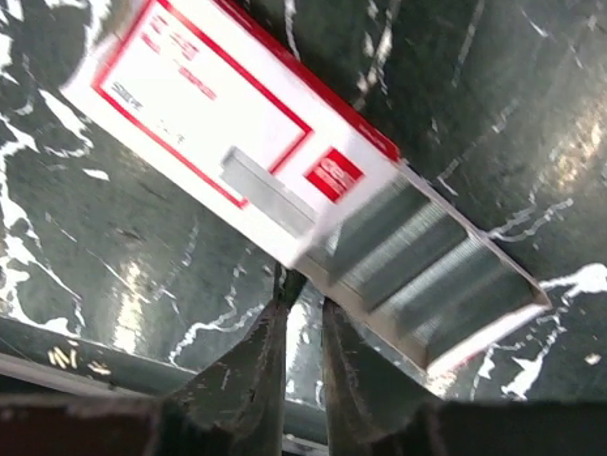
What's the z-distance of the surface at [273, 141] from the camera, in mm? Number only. 116
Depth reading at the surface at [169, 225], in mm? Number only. 143
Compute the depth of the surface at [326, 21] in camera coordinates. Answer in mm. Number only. 112
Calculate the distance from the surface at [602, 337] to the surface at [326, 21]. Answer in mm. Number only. 117
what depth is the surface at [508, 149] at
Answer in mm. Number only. 121
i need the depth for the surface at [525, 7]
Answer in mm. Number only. 106
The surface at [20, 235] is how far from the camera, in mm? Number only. 150
